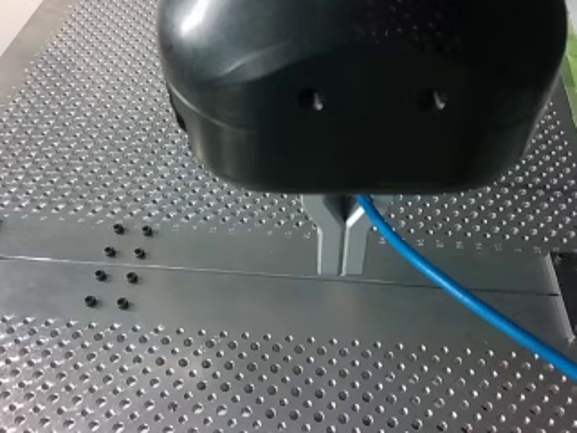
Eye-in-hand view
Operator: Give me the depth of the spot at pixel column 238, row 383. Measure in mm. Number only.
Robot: 463
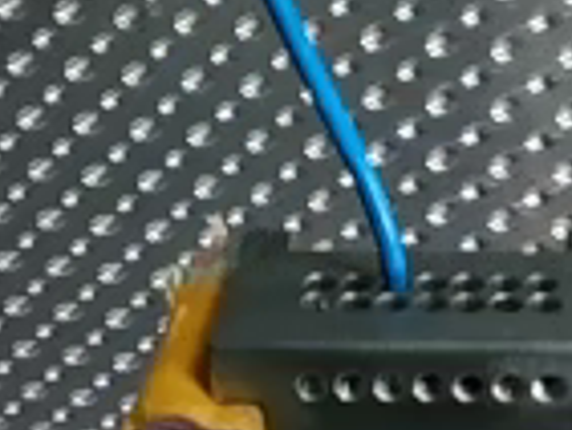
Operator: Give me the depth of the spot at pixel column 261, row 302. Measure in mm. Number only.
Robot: 120
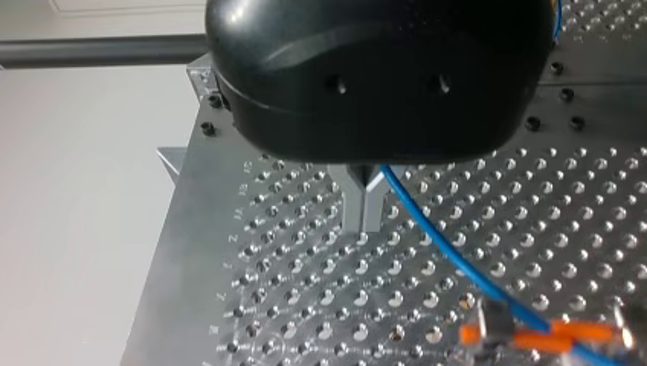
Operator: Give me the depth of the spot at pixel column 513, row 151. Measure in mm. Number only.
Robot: 324
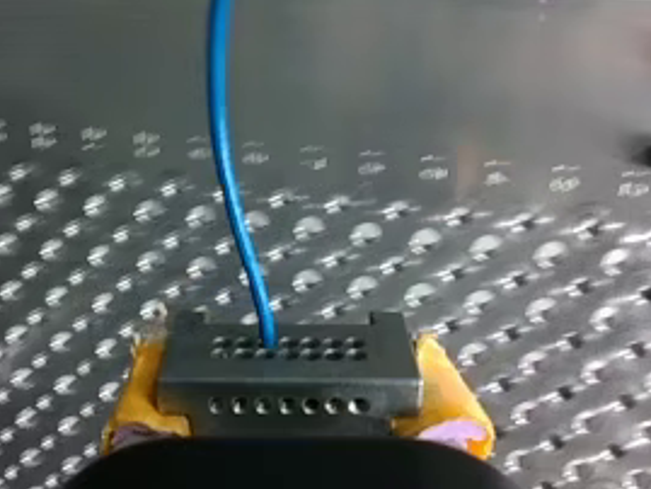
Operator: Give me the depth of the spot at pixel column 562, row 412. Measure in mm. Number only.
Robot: 260
